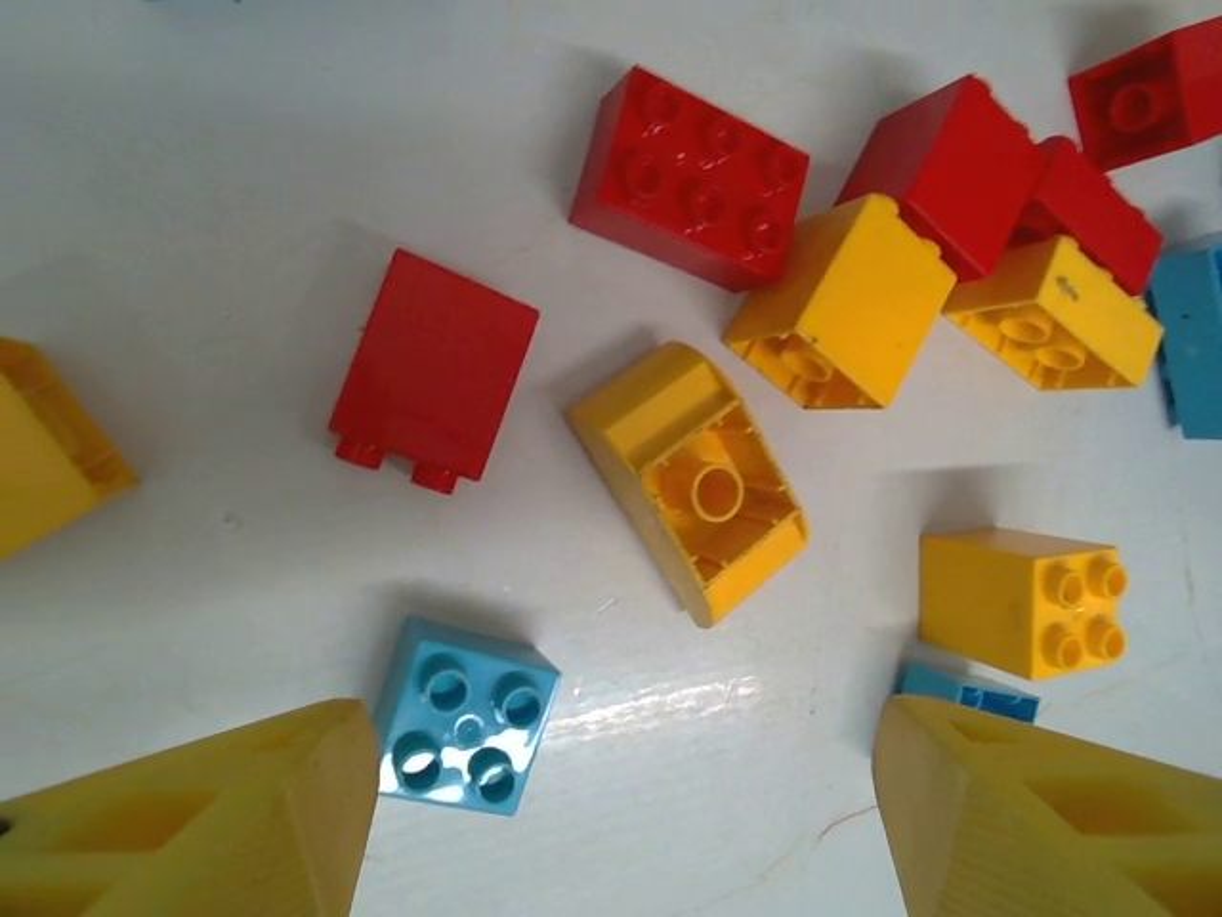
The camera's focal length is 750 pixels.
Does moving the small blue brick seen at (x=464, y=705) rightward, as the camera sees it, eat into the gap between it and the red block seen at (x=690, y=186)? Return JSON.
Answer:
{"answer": "yes"}
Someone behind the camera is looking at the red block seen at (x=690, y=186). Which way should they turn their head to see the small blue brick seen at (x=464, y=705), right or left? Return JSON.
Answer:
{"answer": "left"}
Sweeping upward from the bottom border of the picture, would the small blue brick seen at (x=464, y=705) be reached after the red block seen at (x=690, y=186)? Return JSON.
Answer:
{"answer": "no"}
